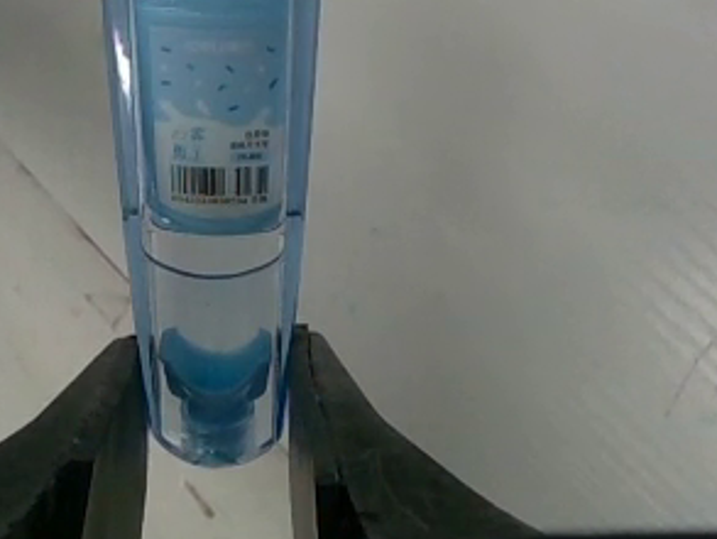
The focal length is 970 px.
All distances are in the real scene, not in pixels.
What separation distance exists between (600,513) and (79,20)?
24.7 cm

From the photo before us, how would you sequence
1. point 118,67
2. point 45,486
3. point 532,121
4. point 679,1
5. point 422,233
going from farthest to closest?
point 422,233, point 532,121, point 679,1, point 118,67, point 45,486

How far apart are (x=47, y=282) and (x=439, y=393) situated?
0.610ft

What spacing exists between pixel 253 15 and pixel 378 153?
183 millimetres

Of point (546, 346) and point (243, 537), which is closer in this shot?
point (546, 346)

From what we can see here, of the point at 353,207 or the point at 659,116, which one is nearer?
the point at 659,116

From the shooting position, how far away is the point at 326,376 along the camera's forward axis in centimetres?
12.4

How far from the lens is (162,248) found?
0.13m

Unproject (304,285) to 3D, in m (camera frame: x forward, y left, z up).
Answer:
(0.327, 0.019, -0.005)

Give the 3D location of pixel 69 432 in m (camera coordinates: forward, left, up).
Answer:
(0.100, 0.030, -0.017)

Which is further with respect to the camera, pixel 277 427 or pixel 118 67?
pixel 277 427

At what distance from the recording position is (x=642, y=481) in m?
0.28

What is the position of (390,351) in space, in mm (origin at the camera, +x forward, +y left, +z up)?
(314, -9, -26)

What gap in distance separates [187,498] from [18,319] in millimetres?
114

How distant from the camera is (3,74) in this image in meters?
0.39

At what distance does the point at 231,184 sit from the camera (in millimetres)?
125

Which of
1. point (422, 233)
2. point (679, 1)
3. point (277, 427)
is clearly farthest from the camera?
point (422, 233)

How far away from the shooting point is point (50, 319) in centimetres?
40.8

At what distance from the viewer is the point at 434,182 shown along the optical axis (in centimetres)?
28.8

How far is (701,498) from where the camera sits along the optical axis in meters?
0.27

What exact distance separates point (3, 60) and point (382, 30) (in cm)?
18.4

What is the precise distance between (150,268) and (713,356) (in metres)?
0.17

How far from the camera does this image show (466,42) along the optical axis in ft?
0.89
